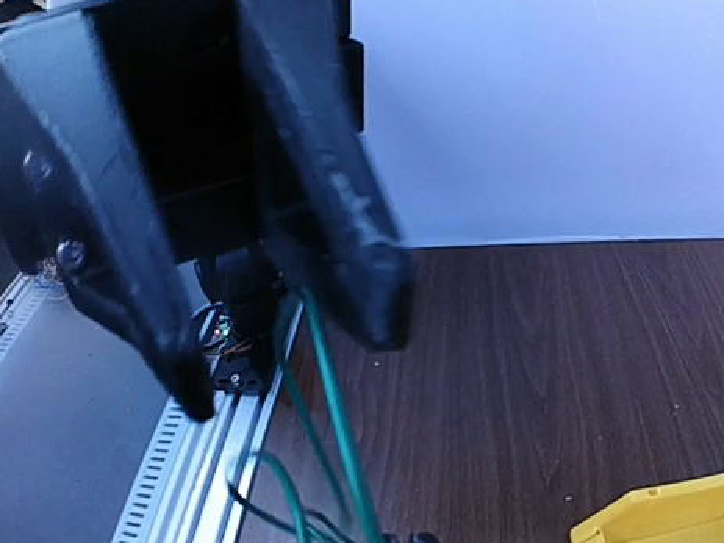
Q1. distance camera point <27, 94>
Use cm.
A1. It's 7.5 cm away.

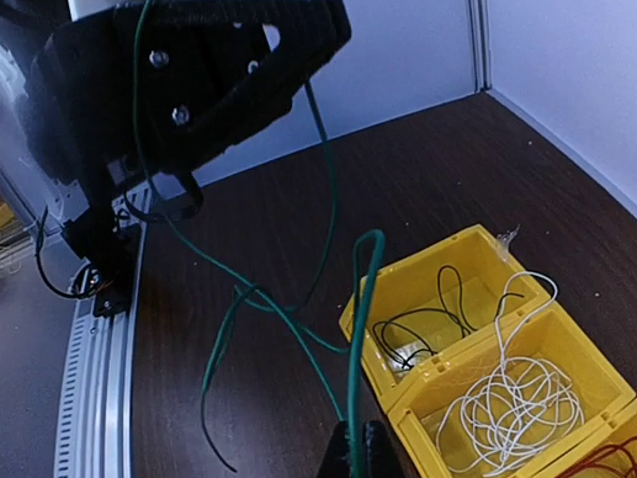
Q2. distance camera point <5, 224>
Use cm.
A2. It's 88.0 cm away.

